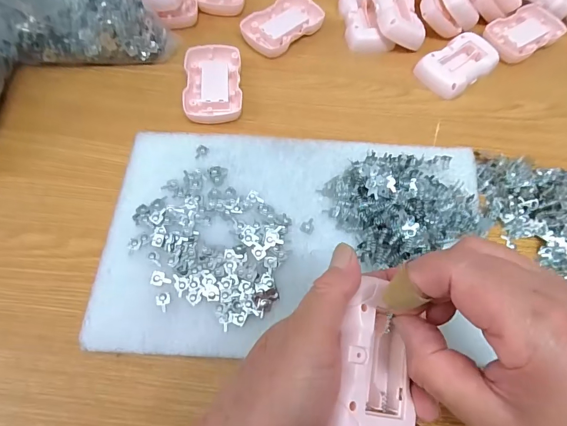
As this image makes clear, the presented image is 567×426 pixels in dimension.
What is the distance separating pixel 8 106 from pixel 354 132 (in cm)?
33.3

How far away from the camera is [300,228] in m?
0.298

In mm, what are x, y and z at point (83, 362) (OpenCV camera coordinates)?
(-140, 105, 258)

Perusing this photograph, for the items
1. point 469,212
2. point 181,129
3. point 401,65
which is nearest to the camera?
point 469,212

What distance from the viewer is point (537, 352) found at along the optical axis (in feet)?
0.423

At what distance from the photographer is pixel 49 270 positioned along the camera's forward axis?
0.286 meters

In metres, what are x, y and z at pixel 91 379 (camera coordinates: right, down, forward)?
(-0.133, 0.115, 0.255)

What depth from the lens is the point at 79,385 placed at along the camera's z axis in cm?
25.3

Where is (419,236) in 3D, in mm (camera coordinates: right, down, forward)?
(100, 17, 270)

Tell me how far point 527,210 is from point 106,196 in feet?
1.186

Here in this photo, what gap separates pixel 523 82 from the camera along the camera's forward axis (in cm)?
39.5

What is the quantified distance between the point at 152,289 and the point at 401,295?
18.2 cm

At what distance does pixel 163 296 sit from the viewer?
10.68 inches

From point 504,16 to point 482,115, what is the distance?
146mm

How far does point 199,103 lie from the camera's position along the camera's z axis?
1.138 ft

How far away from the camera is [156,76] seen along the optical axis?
0.376 m

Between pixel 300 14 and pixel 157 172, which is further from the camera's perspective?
pixel 300 14

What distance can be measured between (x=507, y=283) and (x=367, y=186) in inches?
6.17

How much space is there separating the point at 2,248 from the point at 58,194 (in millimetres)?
58

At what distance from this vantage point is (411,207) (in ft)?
0.931

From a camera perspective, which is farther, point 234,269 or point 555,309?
point 234,269

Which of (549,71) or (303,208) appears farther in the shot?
(549,71)

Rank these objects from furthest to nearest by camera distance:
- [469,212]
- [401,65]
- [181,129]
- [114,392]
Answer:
[401,65] → [181,129] → [469,212] → [114,392]
